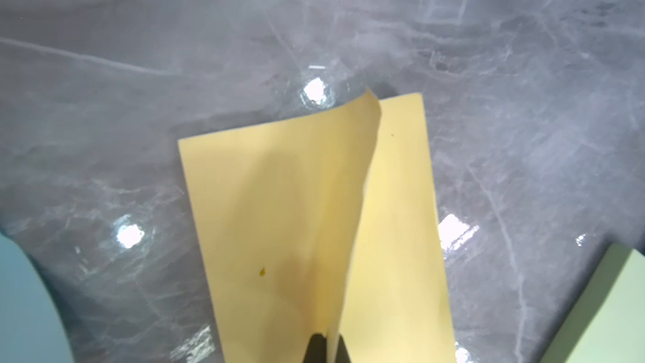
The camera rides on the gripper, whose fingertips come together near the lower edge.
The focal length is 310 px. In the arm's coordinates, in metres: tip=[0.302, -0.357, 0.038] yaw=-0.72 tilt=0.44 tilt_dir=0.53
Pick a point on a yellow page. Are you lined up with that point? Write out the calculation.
Yellow page: pixel (274, 178)
Spot straight below the gripper: (320, 315)
Error right in the image ≈ -0.016 m
Error up in the image ≈ 0.049 m
Image right, in the arm's axes = (cos(yaw), sin(yaw)) = (cos(-0.72), sin(-0.72)) = (0.752, -0.659)
Image up, in the arm's axes = (-sin(yaw), cos(yaw)) = (0.659, 0.752)
Move = error right * image right + error up * image up = -0.016 * (0.752, -0.659) + 0.049 * (0.659, 0.752) = (0.020, 0.047) m
New position = tip + move = (0.302, -0.357) + (0.020, 0.047) = (0.322, -0.310) m
Distance to move = sqrt(0.020^2 + 0.047^2) = 0.051 m
Lined up (within 0.02 m)? 0.051 >= 0.02, so no
